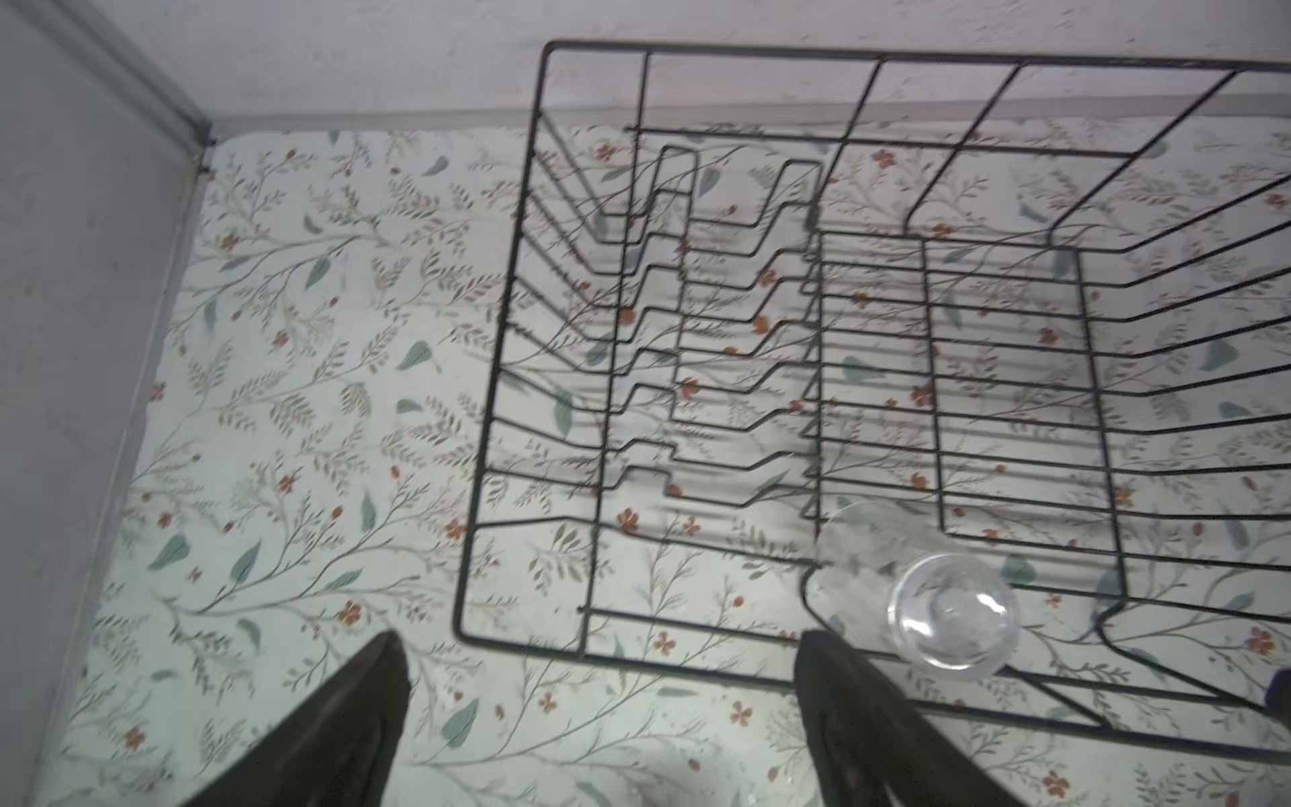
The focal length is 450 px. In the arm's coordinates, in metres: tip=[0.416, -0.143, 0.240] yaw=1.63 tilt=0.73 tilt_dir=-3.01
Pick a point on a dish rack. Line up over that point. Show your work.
Dish rack: pixel (827, 304)
Where the gripper would land: (625, 568)
Offset right in the picture ≈ 0.164 m
Offset up in the picture ≈ 0.185 m
Picture right, in the arm's axes = (cos(yaw), sin(yaw)) = (cos(1.63), sin(1.63)) = (-0.059, 0.998)
Picture up, in the arm's axes = (-sin(yaw), cos(yaw)) = (-0.998, -0.059)
Move = offset right · picture right + offset up · picture up = 0.164 · (-0.059, 0.998) + 0.185 · (-0.998, -0.059) = (-0.194, 0.153) m
New position = tip + move = (0.416, -0.143) + (-0.194, 0.153) = (0.222, 0.010) m
Distance to move = √((-0.194)² + 0.153²) = 0.247 m
Lined up before the move (within 0.02 m)? 0.247 ≥ 0.02, so no
